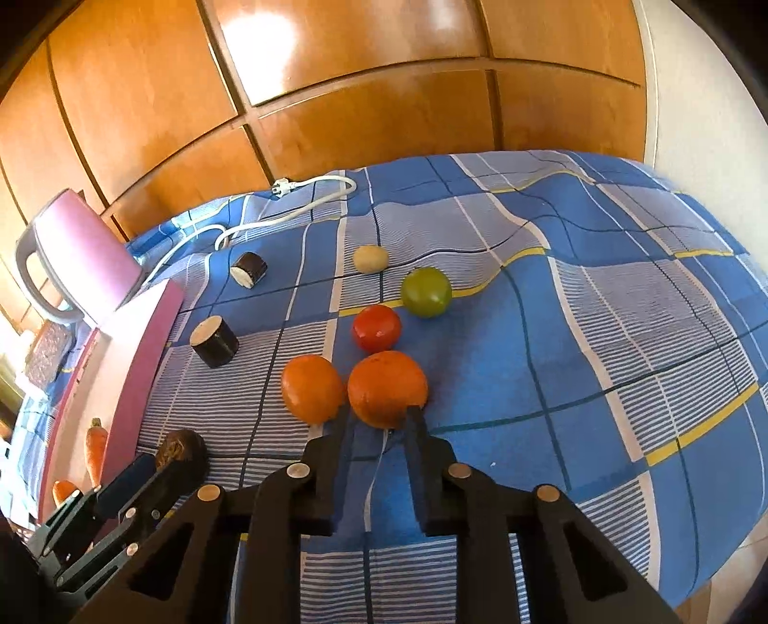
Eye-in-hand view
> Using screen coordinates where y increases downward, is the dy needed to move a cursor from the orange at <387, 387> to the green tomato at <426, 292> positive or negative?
Negative.
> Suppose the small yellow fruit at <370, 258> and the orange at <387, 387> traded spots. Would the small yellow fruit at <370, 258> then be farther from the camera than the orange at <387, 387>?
No.
